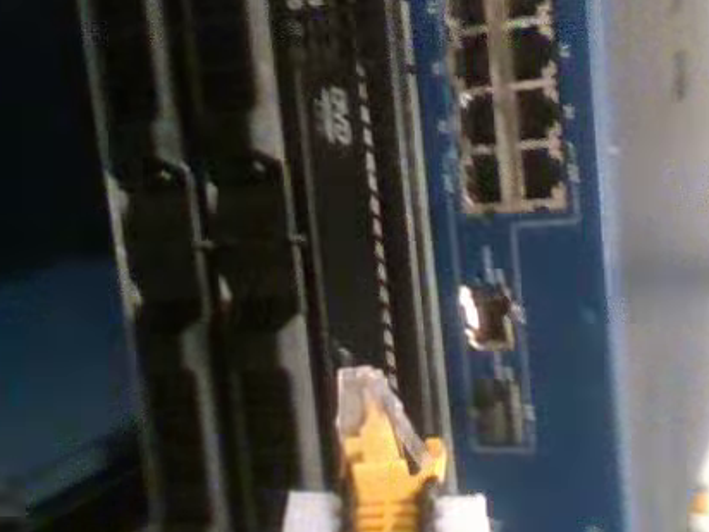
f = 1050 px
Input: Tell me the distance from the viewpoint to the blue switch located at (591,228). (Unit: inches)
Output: 9.7 inches
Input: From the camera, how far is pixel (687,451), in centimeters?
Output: 33.8 centimeters
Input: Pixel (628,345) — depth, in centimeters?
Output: 26.0 centimeters
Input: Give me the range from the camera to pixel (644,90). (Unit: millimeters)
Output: 291 millimeters
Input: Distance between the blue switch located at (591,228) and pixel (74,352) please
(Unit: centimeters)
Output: 25.4 centimeters
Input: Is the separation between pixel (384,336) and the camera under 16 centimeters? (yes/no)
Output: no
